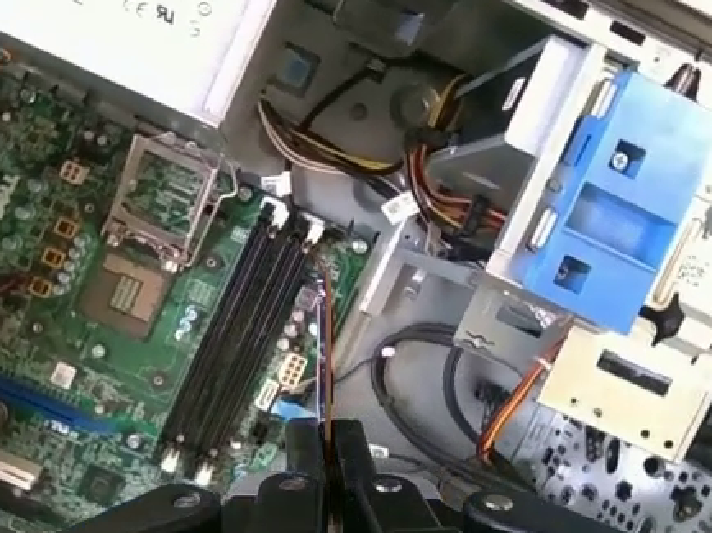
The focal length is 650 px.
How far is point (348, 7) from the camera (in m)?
0.226
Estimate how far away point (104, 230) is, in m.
0.363
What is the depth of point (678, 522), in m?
0.277
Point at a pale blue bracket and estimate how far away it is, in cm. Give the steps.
Location: (616, 192)
Opposite edges: (564, 308), (669, 91)
Apparent span = √((669 − 564)² + (308 − 91)²) = 241 px
True span ≈ 8.1 cm
Depth = focal length × true span ÷ apparent span = 650 × 8.1 ÷ 241 = 21.8 cm
